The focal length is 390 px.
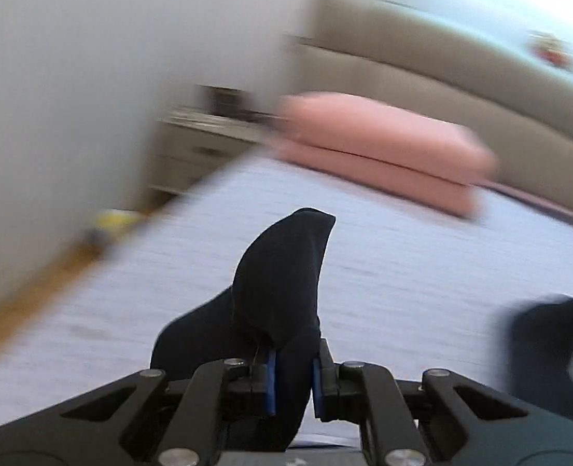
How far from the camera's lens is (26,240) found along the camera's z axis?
1046 millimetres

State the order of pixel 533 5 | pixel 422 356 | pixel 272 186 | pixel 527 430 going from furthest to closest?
pixel 533 5
pixel 272 186
pixel 422 356
pixel 527 430

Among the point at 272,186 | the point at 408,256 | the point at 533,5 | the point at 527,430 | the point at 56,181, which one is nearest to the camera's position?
the point at 527,430

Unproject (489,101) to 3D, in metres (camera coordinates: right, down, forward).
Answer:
(0.842, -0.556, 1.397)

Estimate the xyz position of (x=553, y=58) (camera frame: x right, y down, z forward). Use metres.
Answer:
(1.191, -0.802, 1.311)

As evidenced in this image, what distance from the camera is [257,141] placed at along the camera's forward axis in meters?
1.527

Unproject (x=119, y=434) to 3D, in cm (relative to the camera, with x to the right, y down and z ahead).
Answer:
(-3.2, 3.8, 6.2)

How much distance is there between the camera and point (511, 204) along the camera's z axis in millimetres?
1304

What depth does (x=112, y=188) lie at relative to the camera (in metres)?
1.445

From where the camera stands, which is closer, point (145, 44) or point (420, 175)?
point (420, 175)

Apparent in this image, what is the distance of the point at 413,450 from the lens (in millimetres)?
58

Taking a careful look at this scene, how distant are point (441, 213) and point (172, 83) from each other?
49.82 inches

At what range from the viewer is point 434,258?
0.733 m

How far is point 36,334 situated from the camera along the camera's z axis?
34.9cm

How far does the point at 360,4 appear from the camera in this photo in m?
1.389

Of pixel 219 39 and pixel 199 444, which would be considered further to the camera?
pixel 219 39

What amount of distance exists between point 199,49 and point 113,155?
2.353ft

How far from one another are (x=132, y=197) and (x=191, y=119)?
425mm

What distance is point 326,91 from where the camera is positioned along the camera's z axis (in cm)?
150.8

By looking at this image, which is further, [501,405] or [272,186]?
[272,186]

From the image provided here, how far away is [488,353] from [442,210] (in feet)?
1.923

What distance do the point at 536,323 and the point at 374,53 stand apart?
1.290 meters

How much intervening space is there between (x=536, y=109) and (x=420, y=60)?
1.813ft
